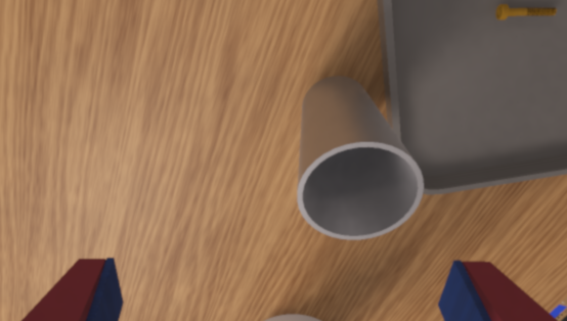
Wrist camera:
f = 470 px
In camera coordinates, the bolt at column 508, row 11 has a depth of 300 millimeters.
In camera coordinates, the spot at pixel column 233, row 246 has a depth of 422 millimeters.
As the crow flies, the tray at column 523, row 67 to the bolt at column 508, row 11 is 49 millimeters.
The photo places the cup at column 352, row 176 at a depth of 316 millimeters.
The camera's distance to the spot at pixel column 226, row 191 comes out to 386 millimeters.
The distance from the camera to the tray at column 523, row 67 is 332 millimeters.
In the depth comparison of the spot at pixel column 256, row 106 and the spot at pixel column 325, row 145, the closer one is the spot at pixel column 325, row 145.
